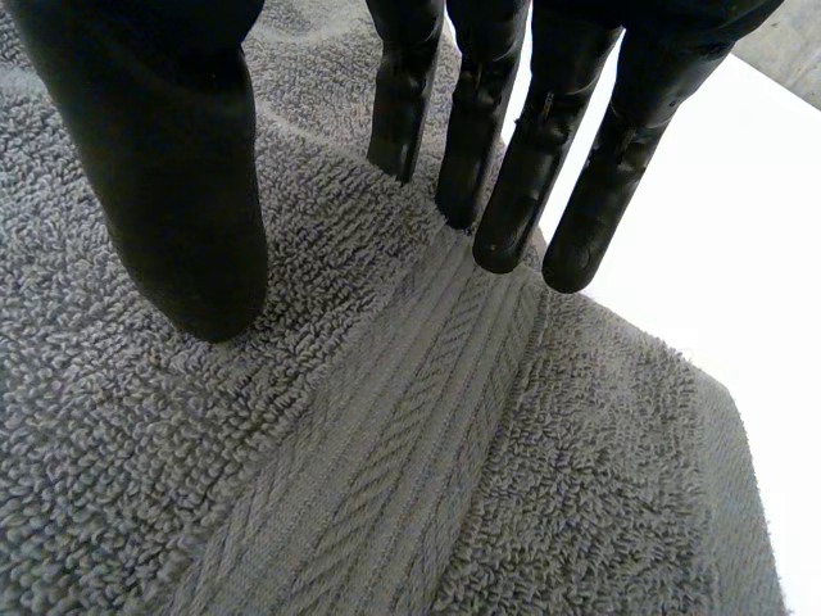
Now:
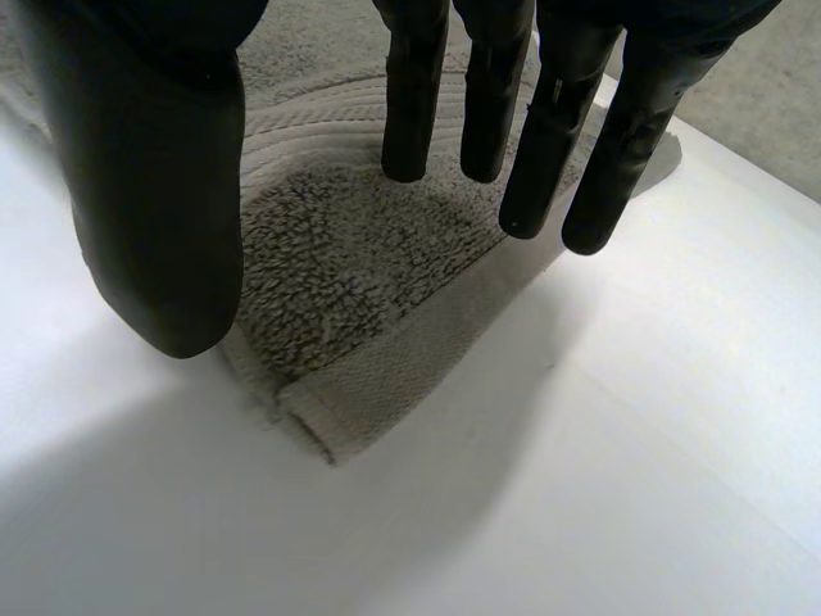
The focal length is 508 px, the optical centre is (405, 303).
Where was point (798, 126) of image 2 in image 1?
out of view
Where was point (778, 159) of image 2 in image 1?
out of view
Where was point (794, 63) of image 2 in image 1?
out of view
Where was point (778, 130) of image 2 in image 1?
out of view
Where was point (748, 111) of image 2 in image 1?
out of view
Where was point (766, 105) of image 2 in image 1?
out of view
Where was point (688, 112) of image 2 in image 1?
out of view
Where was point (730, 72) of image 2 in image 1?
out of view
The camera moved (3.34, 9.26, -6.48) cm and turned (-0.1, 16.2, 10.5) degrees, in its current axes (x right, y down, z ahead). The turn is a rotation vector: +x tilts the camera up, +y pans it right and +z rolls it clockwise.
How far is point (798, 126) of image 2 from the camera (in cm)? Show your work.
Same point in image 1: out of view, so can't triangulate
Depth by eye ≈ 52.4 cm
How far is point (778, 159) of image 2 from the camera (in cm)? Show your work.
Same point in image 1: out of view, so can't triangulate
Depth by eye ≈ 54.3 cm
